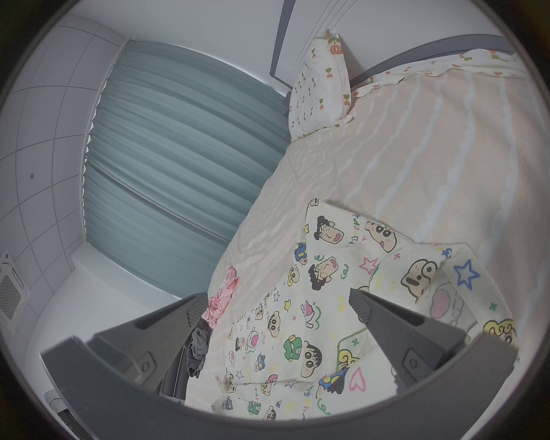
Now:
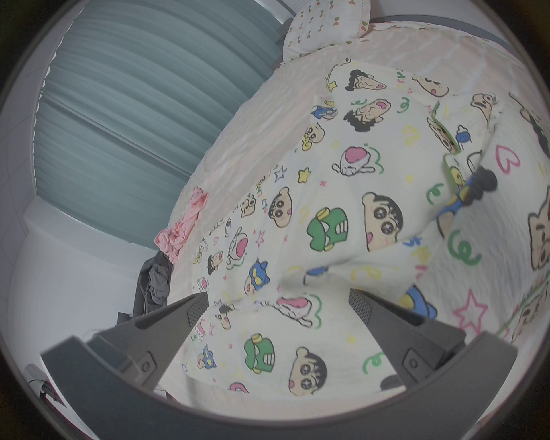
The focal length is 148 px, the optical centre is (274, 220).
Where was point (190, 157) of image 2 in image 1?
[228, 226]
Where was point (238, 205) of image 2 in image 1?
[254, 308]
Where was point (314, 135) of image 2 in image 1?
[294, 275]
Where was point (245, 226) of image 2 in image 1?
[257, 327]
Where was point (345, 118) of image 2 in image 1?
[309, 271]
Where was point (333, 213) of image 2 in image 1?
[296, 340]
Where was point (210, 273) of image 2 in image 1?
[236, 350]
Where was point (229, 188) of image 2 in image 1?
[251, 286]
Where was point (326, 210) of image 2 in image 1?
[294, 336]
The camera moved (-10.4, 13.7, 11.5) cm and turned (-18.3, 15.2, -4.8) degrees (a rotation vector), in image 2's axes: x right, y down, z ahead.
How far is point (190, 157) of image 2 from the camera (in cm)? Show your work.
Same point in image 1: (228, 226)
Lens distortion: too large to triangulate
Depth by eye ≈ 130.2 cm
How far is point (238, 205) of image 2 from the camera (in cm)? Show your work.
Same point in image 1: (254, 308)
Lens distortion: too large to triangulate
Depth by eye ≈ 28.2 cm
